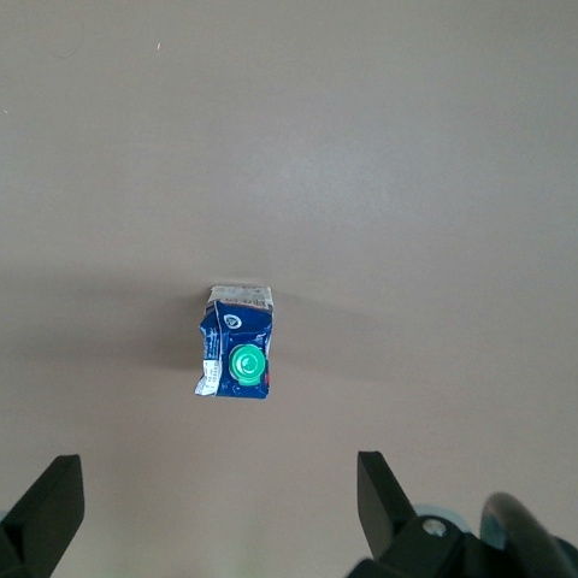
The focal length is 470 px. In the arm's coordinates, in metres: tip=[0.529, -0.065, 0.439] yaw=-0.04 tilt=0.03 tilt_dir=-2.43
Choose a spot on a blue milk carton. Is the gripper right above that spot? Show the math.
Blue milk carton: pixel (236, 328)
Where the gripper would land: (242, 316)
Offset right in the image: about -0.005 m
Offset up in the image: about -0.008 m
Image right, in the arm's axes = (cos(yaw), sin(yaw)) = (cos(-0.04), sin(-0.04)) = (0.999, -0.040)
Image up, in the arm's axes = (-sin(yaw), cos(yaw)) = (0.040, 0.999)
Move = offset right * image right + offset up * image up = -0.005 * (0.999, -0.040) + (-0.008) * (0.040, 0.999) = (-0.005, -0.008) m
Goal = tip + move = (0.529, -0.065) + (-0.005, -0.008) = (0.524, -0.073) m
Distance to move = sqrt((-0.005)^2 + (-0.008)^2) = 0.009 m
Lined up (within 0.02 m)? 0.009 < 0.02, so yes
